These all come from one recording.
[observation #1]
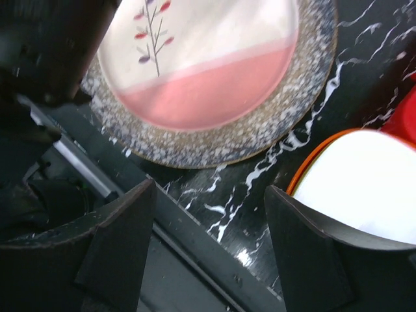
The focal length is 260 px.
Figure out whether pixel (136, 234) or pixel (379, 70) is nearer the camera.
Pixel (136, 234).
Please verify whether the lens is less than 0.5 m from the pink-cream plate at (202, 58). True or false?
True.
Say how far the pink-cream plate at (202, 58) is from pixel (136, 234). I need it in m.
0.210 m.
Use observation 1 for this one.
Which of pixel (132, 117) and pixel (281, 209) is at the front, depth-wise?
Pixel (281, 209).
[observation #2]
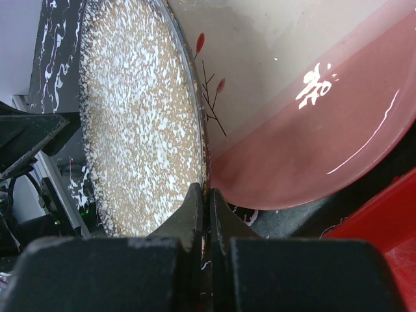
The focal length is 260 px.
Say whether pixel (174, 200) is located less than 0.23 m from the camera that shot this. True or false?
True.
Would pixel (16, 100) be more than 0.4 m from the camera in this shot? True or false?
True.
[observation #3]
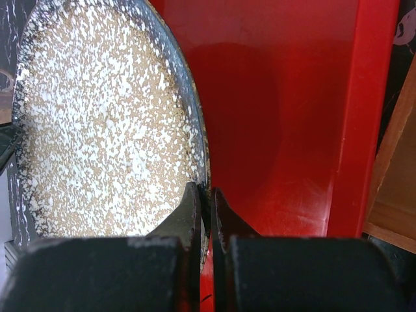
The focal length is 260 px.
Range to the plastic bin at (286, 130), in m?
0.200 m.
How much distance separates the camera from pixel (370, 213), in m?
0.149 m.
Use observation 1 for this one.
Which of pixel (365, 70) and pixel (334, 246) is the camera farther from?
Pixel (365, 70).
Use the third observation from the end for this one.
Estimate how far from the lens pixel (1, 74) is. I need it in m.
0.108 m.
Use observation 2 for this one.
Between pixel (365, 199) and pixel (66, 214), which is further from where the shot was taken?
Pixel (66, 214).
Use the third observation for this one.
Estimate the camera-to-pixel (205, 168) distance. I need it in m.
0.134 m.
